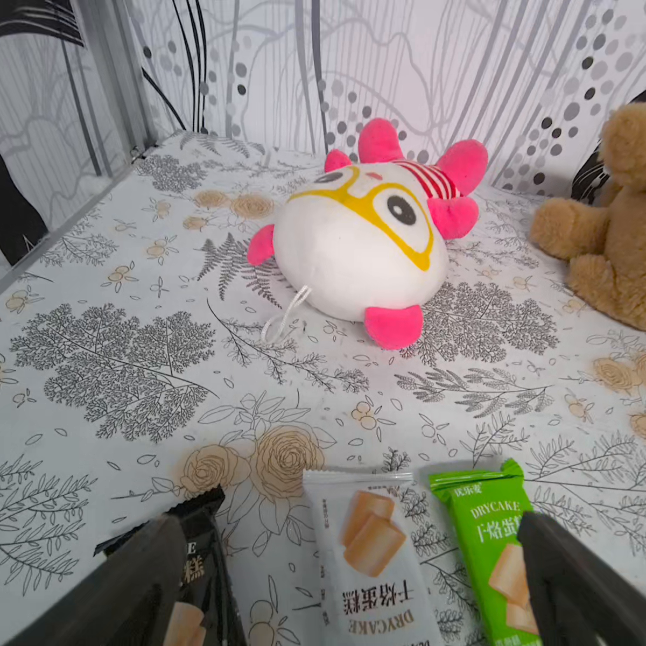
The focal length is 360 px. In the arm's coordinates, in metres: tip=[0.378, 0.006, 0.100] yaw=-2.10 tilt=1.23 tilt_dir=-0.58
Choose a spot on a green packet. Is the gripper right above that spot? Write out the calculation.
Green packet: at (486, 501)
Going straight down, the gripper lands at: (316, 597)
Offset right in the image ≈ 0.086 m
Offset up in the image ≈ 0.037 m
Image right, in the arm's axes = (cos(yaw), sin(yaw)) = (cos(-2.10), sin(-2.10)) = (-0.505, -0.863)
Image up, in the arm's axes = (-sin(yaw), cos(yaw)) = (0.863, -0.505)
Move = offset right × image right + offset up × image up = 0.086 × (-0.505, -0.863) + 0.037 × (0.863, -0.505) = (-0.011, -0.093) m
Goal = tip + move = (0.378, 0.006) + (-0.011, -0.093) = (0.367, -0.087) m
Distance to move = √((-0.011)² + (-0.093)²) = 0.094 m
Lined up (within 0.02 m)? 0.094 ≥ 0.02, so no
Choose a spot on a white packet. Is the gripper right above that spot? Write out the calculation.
White packet: at (375, 602)
Going straight down, the gripper lands at: (316, 597)
Offset right in the image ≈ 0.024 m
Offset up in the image ≈ -0.003 m
Image right, in the arm's axes = (cos(yaw), sin(yaw)) = (cos(-2.10), sin(-2.10)) = (-0.505, -0.863)
Image up, in the arm's axes = (-sin(yaw), cos(yaw)) = (0.863, -0.505)
Move = offset right × image right + offset up × image up = 0.024 × (-0.505, -0.863) + (-0.003) × (0.863, -0.505) = (-0.015, -0.019) m
Goal = tip + move = (0.378, 0.006) + (-0.015, -0.019) = (0.363, -0.013) m
Distance to move = √((-0.015)² + (-0.019)²) = 0.024 m
Lined up (within 0.02 m)? 0.024 ≥ 0.02, so no
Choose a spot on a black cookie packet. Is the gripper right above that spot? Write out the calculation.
Black cookie packet: at (203, 620)
Going straight down, the gripper lands at: (316, 597)
Offset right in the image ≈ -0.045 m
Offset up in the image ≈ -0.010 m
Image right, in the arm's axes = (cos(yaw), sin(yaw)) = (cos(-2.10), sin(-2.10)) = (-0.505, -0.863)
Image up, in the arm's axes = (-sin(yaw), cos(yaw)) = (0.863, -0.505)
Move = offset right × image right + offset up × image up = -0.045 × (-0.505, -0.863) + (-0.010) × (0.863, -0.505) = (0.014, 0.044) m
Goal = tip + move = (0.378, 0.006) + (0.014, 0.044) = (0.392, 0.050) m
Distance to move = √(0.014² + 0.044²) = 0.046 m
Lined up (within 0.02 m)? 0.046 ≥ 0.02, so no
